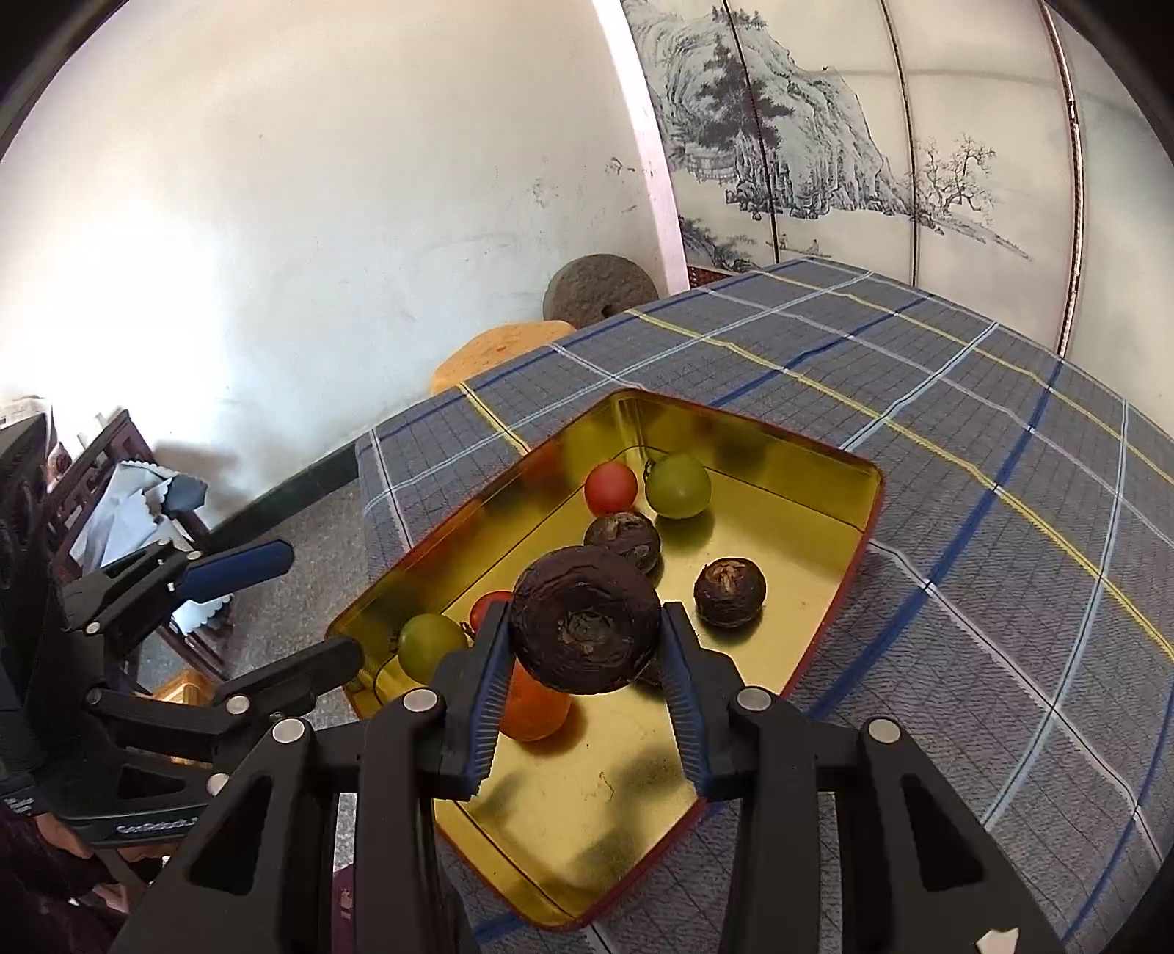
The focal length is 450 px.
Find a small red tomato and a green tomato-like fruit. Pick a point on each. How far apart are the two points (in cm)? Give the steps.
Small red tomato: at (609, 488), depth ≈ 25.2 cm
Green tomato-like fruit: at (679, 488), depth ≈ 23.8 cm
Gap in the image plane ≈ 3.7 cm
Depth gap = 25.2 - 23.8 = 1.4 cm
Straight-line distance = sqrt(gap in the image plane^2 + depth gap^2) = sqrt(3.7^2 + 1.4^2) = 4.0 cm
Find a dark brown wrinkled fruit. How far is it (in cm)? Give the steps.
Location: (585, 614)
Opposite edges: (510, 616), (658, 624)
Apparent size = sqrt((658 - 510)^2 + (624 - 616)^2) = 148 px
Physical size ≈ 3.8 cm
Distance from the camera = focal length * physical size / apparent size = 450 * 3.8 / 148 = 11.6 cm
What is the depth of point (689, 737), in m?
0.08
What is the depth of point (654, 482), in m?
0.24
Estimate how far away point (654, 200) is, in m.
1.51
